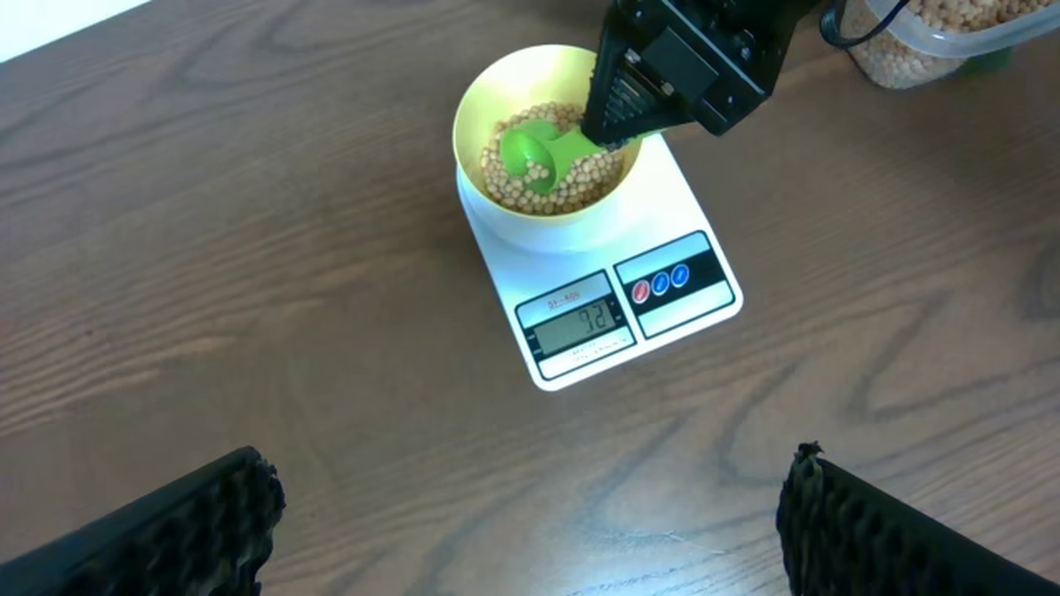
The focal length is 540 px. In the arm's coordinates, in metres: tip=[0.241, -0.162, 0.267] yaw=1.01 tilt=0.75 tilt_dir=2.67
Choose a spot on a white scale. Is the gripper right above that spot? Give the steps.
White scale: at (696, 307)
Going straight down, the gripper lands at: (564, 467)
Offset right in the picture ~ 0.090 m
Offset up in the picture ~ 0.104 m
Picture right, in the arm's axes = (cos(yaw), sin(yaw)) = (cos(1.01), sin(1.01)) = (0.532, 0.847)
Picture up, in the arm's axes = (-sin(yaw), cos(yaw)) = (-0.847, 0.532)
Move = offset right * picture right + offset up * picture up = 0.090 * (0.532, 0.847) + 0.104 * (-0.847, 0.532) = (-0.040, 0.132) m
Target = tip + move = (0.241, -0.162) + (-0.040, 0.132) = (0.201, -0.030) m
Length of the move = sqrt((-0.040)**2 + 0.132**2) = 0.138 m
Lined up (within 0.02 m)? 0.138 >= 0.02, so no
